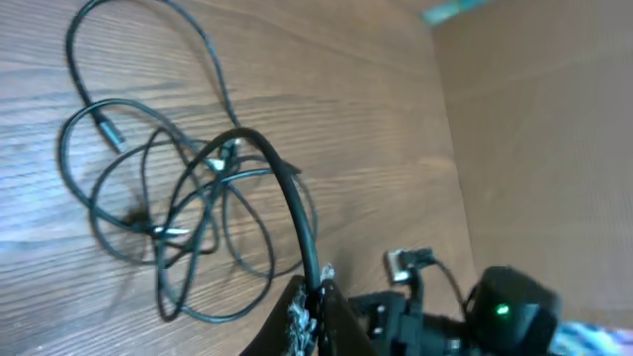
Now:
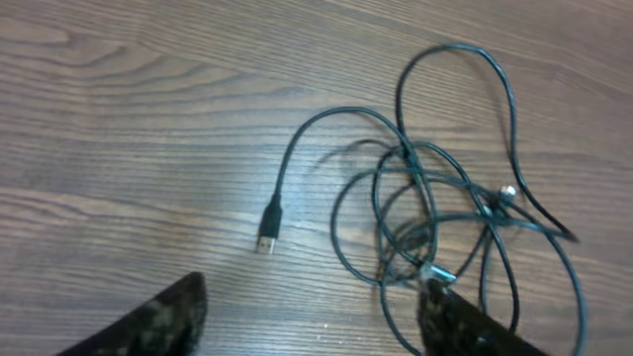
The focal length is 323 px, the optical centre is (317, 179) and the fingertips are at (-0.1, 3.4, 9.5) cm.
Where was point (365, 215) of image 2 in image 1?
[63, 203]
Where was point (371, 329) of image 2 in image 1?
[113, 322]
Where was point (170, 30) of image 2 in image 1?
out of view
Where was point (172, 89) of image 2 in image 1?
out of view
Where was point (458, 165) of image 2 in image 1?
[172, 124]
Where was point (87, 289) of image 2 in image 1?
out of view
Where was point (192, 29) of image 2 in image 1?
out of view
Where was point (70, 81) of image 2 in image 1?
out of view
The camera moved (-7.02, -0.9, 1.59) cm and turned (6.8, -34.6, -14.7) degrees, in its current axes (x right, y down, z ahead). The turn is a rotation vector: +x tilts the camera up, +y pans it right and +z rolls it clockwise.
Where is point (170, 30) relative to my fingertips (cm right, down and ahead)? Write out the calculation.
In image 1: out of view, so can't triangulate
Estimated depth ≈ 26.7 cm
Right of the camera ≈ -12.3 cm
Down from the camera ≈ -12.5 cm
From the fingertips = (right, down, depth) - fingertips = (-12.3, -12.5, 26.7) - (-0.1, 3.4, 9.5) = (-12.2, -15.9, 17.2) cm
Between the fingers? no
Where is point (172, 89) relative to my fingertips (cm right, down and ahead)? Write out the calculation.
In image 1: out of view, so can't triangulate
Estimated depth ≈ 26.3 cm
Right of the camera = (x - centre x) · depth / focal length = (172 - 317) · 26.3 / 323 = -11.8 cm
Down from the camera = (y - centre y) · depth / focal length = (89 - 179) · 26.3 / 323 = -7.3 cm
From the fingertips = (right, down, depth) - fingertips = (-11.8, -7.3, 26.3) - (-0.1, 3.4, 9.5) = (-11.7, -10.7, 16.8) cm
Between the fingers? no
